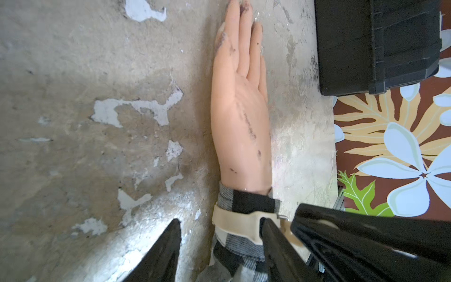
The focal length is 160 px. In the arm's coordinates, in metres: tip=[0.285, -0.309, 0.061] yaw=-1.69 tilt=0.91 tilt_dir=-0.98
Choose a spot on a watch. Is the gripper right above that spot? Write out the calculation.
Watch: at (234, 216)
Going straight down, the gripper lands at: (181, 207)
Offset right in the image: about 0.026 m
Offset up in the image: about -0.004 m
Image right, in the arm's axes = (cos(yaw), sin(yaw)) = (cos(-1.69), sin(-1.69)) = (-0.119, -0.993)
Image up, in the arm's axes = (-sin(yaw), cos(yaw)) = (0.993, -0.119)
Move = offset right * image right + offset up * image up = 0.026 * (-0.119, -0.993) + (-0.004) * (0.993, -0.119) = (-0.007, -0.025) m
Goal = tip + move = (0.285, -0.309) + (-0.007, -0.025) = (0.278, -0.334) m
Length of the move = sqrt((-0.007)^2 + (-0.025)^2) = 0.026 m
Lined up (within 0.02 m)? 0.026 >= 0.02, so no
